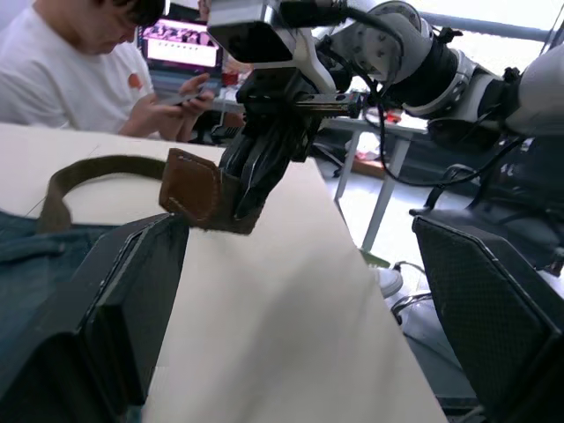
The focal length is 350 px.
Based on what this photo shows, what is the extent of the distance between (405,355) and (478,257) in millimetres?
247

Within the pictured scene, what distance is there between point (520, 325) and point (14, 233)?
411 millimetres

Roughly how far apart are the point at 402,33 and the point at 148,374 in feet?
0.980

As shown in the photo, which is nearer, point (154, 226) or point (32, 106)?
point (154, 226)

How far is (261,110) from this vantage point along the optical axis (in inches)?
9.23

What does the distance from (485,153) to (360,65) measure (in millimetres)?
157

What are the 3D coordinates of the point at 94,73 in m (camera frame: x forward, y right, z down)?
(0.828, -0.449, -0.330)

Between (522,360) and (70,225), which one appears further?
(70,225)

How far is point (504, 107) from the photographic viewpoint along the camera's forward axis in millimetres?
301

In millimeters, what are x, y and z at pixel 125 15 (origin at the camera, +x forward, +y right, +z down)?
(758, -344, -431)

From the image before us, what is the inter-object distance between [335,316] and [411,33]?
24.9cm

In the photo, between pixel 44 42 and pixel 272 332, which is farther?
pixel 44 42

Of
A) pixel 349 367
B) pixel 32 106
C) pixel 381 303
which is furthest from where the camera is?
pixel 32 106

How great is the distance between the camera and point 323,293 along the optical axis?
0.340 m

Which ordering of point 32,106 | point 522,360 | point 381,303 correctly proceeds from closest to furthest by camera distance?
point 522,360 < point 381,303 < point 32,106

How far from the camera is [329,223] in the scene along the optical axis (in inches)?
18.58

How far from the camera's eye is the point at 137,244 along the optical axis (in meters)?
0.071

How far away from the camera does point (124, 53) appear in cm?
88.1

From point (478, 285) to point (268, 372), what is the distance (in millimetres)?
210

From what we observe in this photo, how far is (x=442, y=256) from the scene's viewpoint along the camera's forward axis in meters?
0.086

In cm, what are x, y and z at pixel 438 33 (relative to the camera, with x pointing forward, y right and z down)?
(29.6, 13.5, -15.2)

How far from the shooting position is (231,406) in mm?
221

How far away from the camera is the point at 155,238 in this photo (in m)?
0.075
